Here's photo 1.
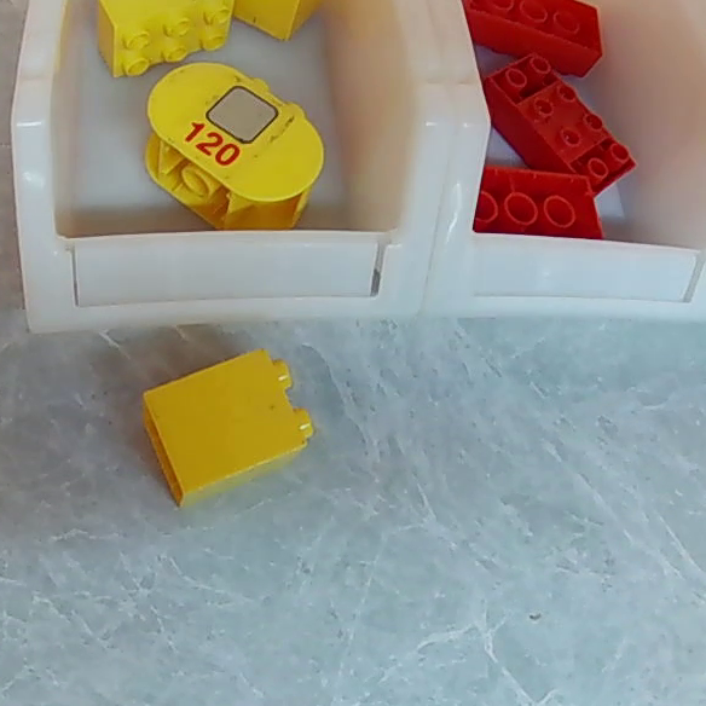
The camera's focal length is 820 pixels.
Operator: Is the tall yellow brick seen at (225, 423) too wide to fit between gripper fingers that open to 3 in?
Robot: Nope
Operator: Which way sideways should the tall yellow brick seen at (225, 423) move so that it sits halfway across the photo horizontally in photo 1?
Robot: Right
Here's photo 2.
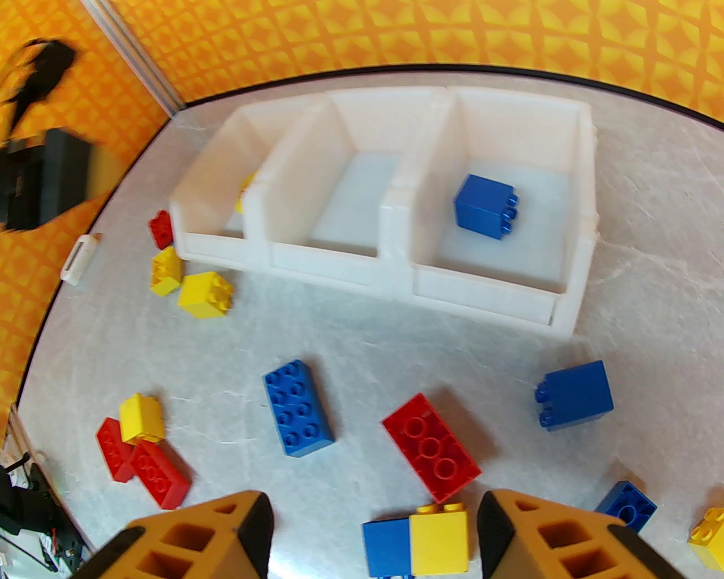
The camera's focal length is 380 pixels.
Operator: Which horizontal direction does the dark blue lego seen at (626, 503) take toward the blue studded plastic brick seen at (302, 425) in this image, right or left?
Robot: Left
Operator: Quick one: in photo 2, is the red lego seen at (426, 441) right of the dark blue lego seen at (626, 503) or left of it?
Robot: Left
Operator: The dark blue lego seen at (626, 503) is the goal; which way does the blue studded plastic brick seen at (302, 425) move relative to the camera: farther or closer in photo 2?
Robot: Closer
